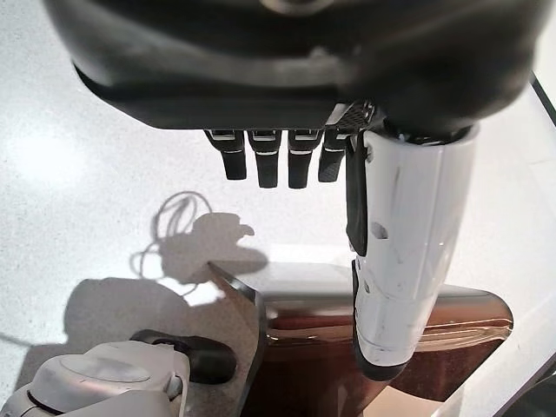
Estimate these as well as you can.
Q1. Depth estimate for point (x=16, y=141), please. A rough figure will do. Say it as you would aloud.
A1. forty-seven centimetres

Q2. distance from camera to point (x=502, y=172)? A rough figure will do. Say it as you would aloud.
A2. ninety-four centimetres

Q3. Depth of point (x=286, y=202) from the viewer? A rough figure will do. Say it as you would aloud.
A3. sixty-one centimetres

Q4. Give the depth of point (x=185, y=307) relative to the camera. A rough figure will do. Say it as you would aloud.
A4. forty-nine centimetres

Q5. Given point (x=262, y=259) and point (x=109, y=274), return the one closer to the camera.
A5. point (x=109, y=274)

Q6. I want to know how far point (x=31, y=115) is from the camera. A rough figure will do. Say it as you would aloud.
A6. forty-nine centimetres

